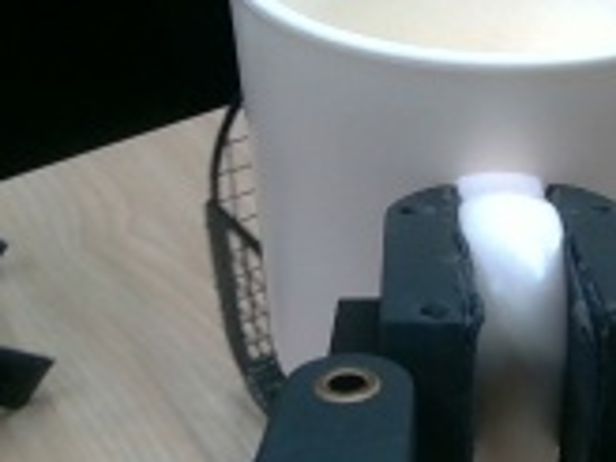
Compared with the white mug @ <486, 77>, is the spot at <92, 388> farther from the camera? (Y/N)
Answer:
Y
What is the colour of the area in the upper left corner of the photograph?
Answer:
Black.
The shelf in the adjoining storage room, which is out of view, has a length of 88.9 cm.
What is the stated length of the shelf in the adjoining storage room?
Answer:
The stated length of the shelf is 88.9 cm.
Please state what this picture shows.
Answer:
The picture shows a close view of a dark gripper holding a white mug by its handle above a light wooden surface.
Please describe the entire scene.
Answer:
A white mug fills much of the right side of the view, with its handle held between the dark jaws of a gripper. Behind the mug, part of a dark-rimmed object with a grid-like mesh is visible on a light wood-grained surface. The upper left background is black, and small dark objects appear at the left edge.
